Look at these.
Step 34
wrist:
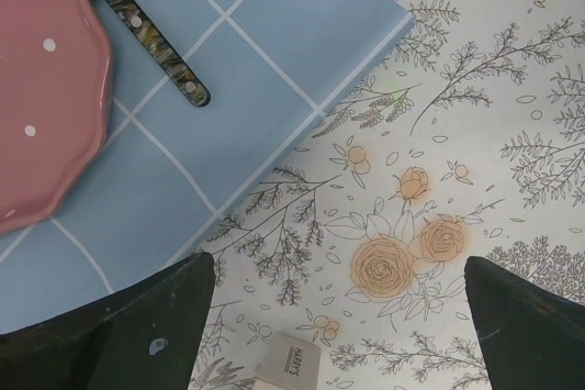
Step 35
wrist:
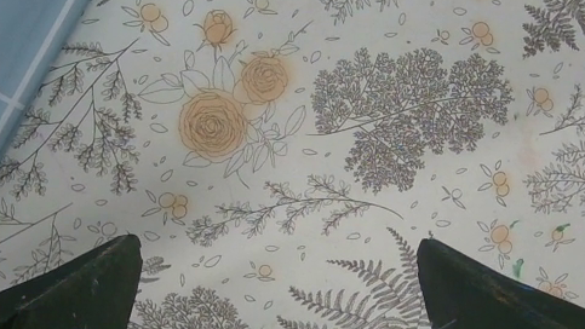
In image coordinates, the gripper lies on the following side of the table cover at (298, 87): left.
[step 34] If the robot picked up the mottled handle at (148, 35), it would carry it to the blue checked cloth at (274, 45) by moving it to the right in the frame.
